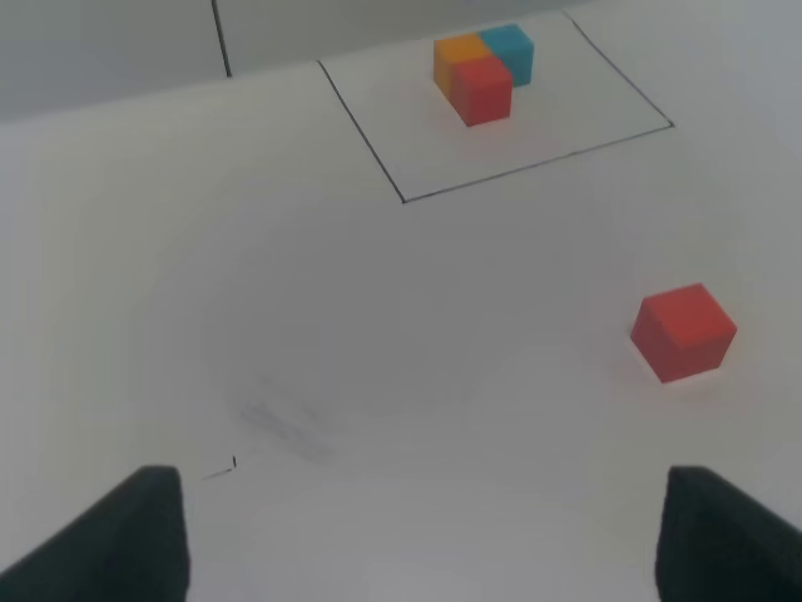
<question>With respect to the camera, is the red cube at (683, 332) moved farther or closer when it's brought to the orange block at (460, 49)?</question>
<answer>farther</answer>
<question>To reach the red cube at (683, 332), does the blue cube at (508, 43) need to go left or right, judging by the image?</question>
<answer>right</answer>
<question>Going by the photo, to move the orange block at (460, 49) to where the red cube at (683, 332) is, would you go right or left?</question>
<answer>right</answer>
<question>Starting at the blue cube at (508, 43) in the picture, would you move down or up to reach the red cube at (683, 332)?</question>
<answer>down</answer>
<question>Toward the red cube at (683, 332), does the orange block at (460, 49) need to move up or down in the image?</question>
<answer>down</answer>
